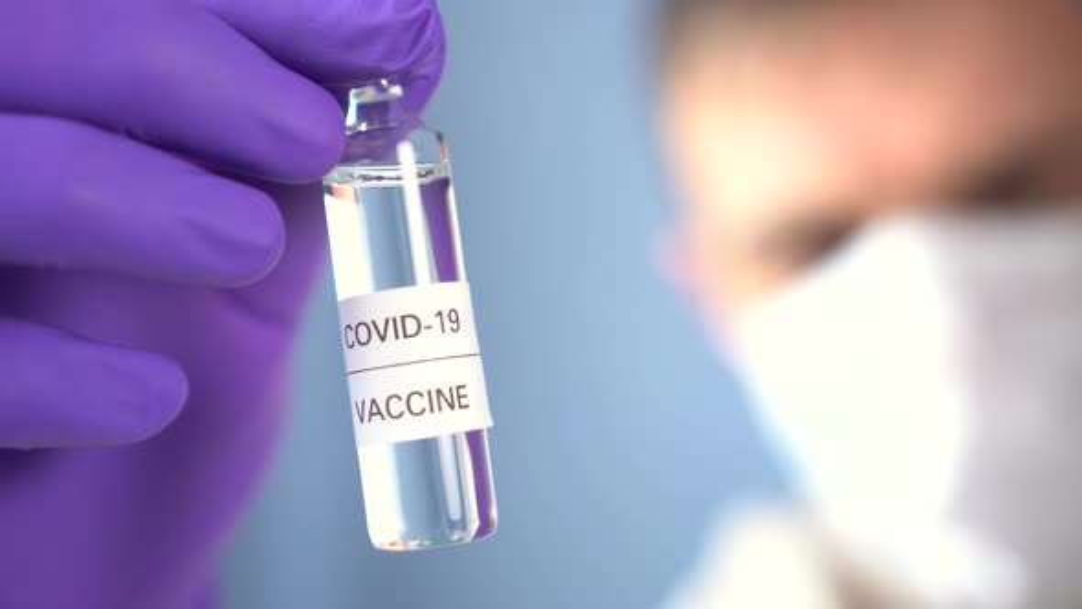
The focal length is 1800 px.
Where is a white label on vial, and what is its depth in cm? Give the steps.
Location: (413, 364)
Edges: (398, 288), (428, 437)
Span in the image = sqrt((428 - 398)**2 + (437 - 288)**2) = 152 px
Real span ~ 2.1 cm
Depth = focal length * real span / span in the image = 1800 * 2.1 / 152 = 24.9 cm
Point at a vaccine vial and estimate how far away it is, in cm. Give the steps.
Location: (408, 329)
Edges: (375, 83), (437, 545)
Span in the image = sqrt((437 - 375)**2 + (545 - 83)**2) = 466 px
Real span ~ 6.6 cm
Depth = focal length * real span / span in the image = 1800 * 6.6 / 466 = 25.5 cm
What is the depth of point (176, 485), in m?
0.276
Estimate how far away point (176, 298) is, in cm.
27.6
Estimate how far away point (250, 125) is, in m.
0.253
